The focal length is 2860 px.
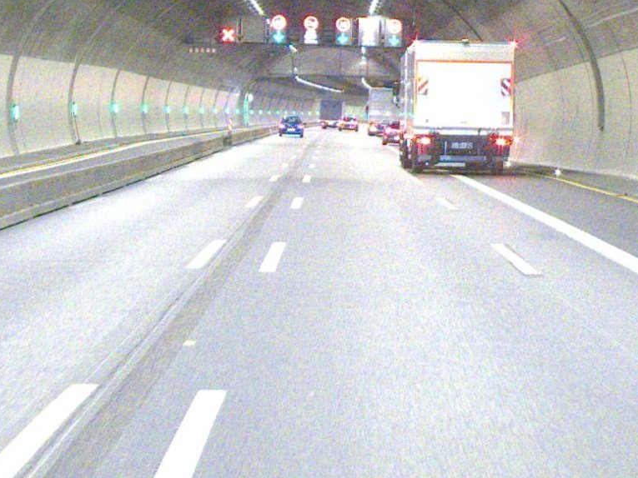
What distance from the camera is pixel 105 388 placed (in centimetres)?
1548

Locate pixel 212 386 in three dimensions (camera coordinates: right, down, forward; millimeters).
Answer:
(-580, 800, 15622)

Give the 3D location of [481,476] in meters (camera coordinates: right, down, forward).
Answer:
(0.68, 0.99, 11.97)

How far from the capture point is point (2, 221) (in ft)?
113

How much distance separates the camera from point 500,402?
15.2 m

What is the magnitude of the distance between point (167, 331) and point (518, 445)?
6.80 meters

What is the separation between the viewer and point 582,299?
76.8ft

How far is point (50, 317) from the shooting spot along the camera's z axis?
20.5m

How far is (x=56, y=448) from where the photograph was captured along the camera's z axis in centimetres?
1281

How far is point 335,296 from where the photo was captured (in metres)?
23.4

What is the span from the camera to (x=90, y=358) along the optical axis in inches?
685

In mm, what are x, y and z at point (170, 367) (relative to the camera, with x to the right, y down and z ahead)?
(-867, 749, 16778)

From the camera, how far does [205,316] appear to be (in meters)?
20.5
